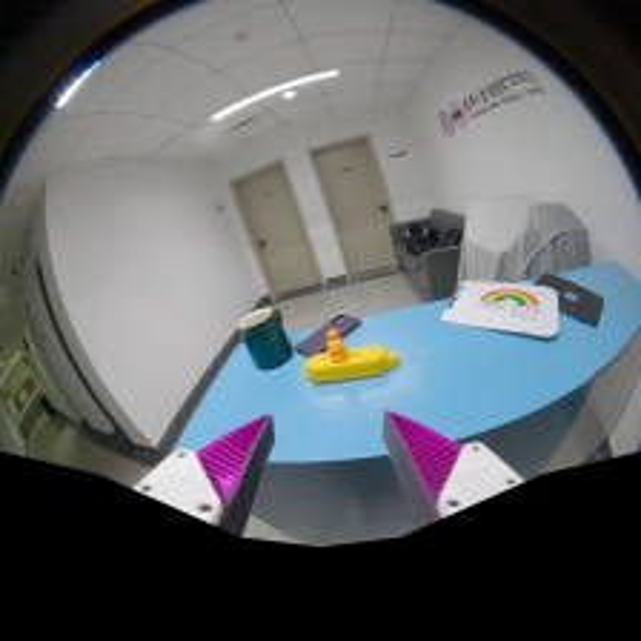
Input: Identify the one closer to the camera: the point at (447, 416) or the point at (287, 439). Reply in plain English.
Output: That's the point at (447, 416).
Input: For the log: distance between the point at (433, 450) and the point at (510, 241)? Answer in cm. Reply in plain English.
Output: roughly 95.6 cm
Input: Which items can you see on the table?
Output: A dark teal cup, a dark purple phone-like item, a yellow object with an orange one, a white rainbow item and a dark flat item
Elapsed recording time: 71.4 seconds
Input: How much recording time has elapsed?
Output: The elapsed recording time is 71.4 seconds.
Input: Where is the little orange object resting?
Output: On top of the yellow object
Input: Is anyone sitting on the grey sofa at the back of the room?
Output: No, nobody is sitting on it.
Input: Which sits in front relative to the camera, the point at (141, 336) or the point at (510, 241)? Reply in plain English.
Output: I'd say the point at (510, 241).
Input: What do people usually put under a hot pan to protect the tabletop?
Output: A trivet or heat-proof mat
